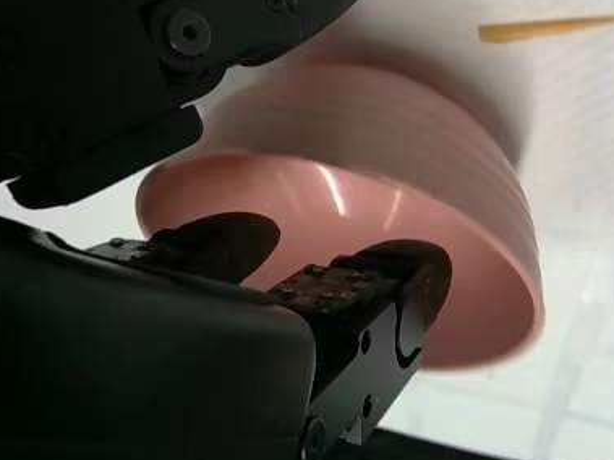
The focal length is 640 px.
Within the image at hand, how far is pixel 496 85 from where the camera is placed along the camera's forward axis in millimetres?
189

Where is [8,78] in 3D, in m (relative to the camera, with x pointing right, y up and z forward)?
(-0.036, 0.018, 0.077)

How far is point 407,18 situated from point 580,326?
0.611ft

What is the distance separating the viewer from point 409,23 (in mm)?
180

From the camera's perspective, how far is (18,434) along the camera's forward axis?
61 millimetres

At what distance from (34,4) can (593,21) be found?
140 millimetres

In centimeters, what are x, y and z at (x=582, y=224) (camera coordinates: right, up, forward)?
(10.2, 0.2, 23.4)

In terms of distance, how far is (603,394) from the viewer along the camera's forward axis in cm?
35.2

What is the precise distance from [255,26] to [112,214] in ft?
0.794

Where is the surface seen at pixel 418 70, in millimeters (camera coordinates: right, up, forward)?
(35, 50, 194)

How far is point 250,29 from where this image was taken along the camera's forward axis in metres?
0.102

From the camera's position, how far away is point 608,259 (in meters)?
0.247

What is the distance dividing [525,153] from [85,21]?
0.163 meters

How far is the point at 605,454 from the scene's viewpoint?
42.9 centimetres

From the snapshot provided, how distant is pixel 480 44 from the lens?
17.9 centimetres

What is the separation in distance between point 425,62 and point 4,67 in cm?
13.8

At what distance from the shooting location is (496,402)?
16.02 inches
